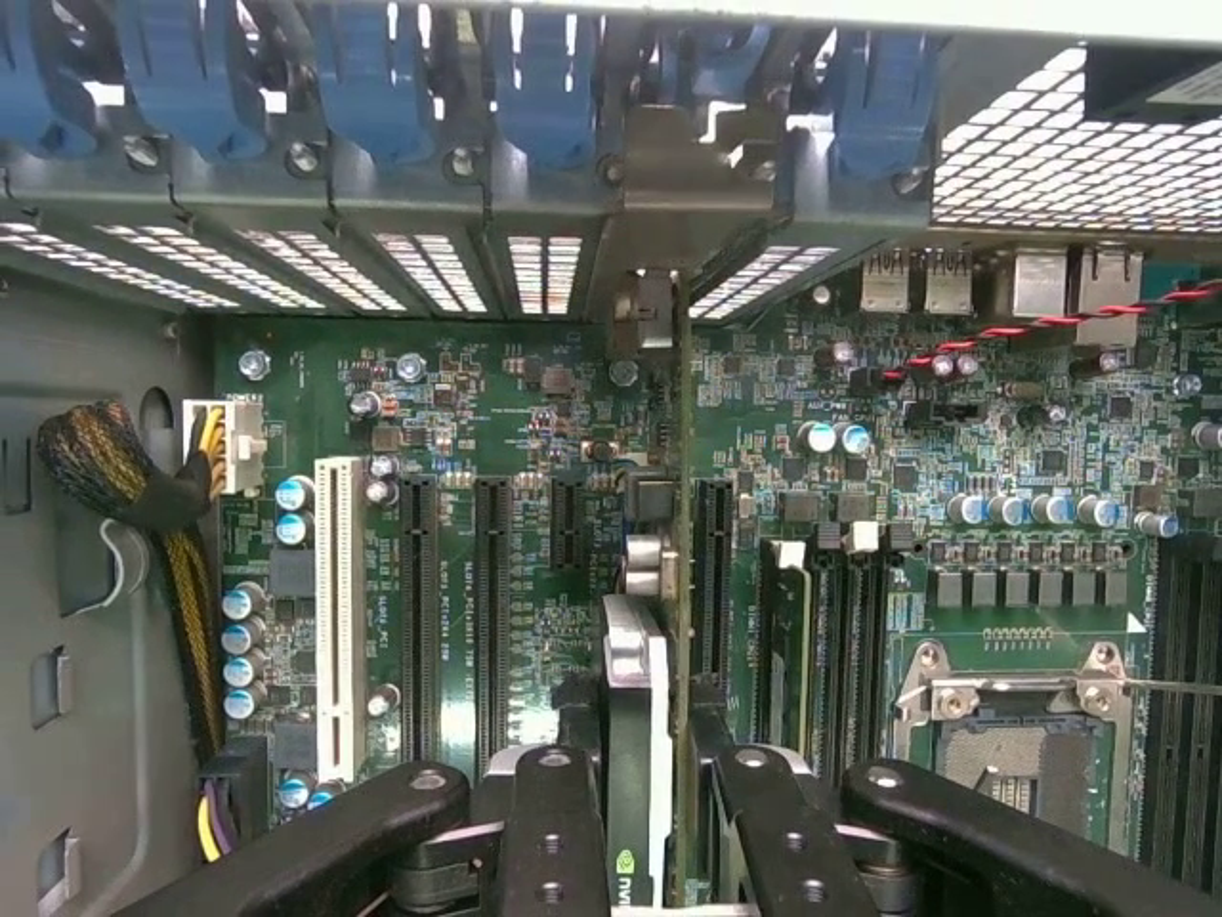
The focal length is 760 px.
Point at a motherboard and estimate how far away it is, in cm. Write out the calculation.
Pixel: (936, 520)
Opposite edges: (223, 537), (1157, 575)
Size in the image = sqrt((1157 - 223)^2 + (575 - 537)^2) = 935 px
True size: about 27.5 cm
Distance = focal length * true size / size in the image = 760 * 27.5 / 935 = 22.4 cm
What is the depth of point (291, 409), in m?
0.205
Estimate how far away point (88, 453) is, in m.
0.136
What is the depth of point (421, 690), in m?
0.210
